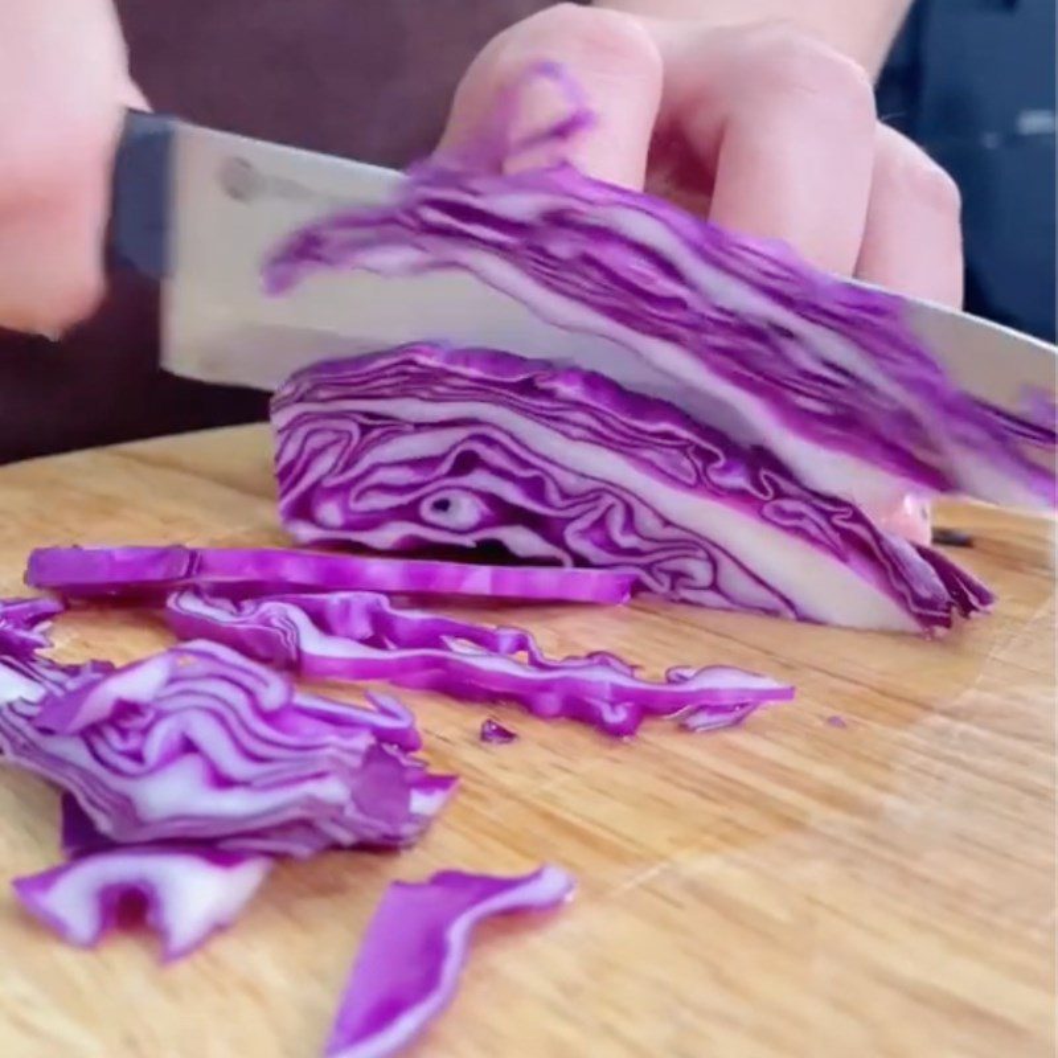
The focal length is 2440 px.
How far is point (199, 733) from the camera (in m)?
0.320
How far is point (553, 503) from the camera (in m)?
0.406
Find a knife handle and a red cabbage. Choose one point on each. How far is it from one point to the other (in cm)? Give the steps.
Knife handle: pixel (142, 196), depth ~ 41.5 cm
Red cabbage: pixel (585, 488), depth ~ 40.3 cm
Offset across the image ~ 9.0 cm
Depth offset = 41.5 - 40.3 = 1.2 cm
Distance = sqrt(offset across the image**2 + depth offset**2) = sqrt(9.0**2 + 1.2**2) = 9.1 cm
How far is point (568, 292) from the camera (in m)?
0.396
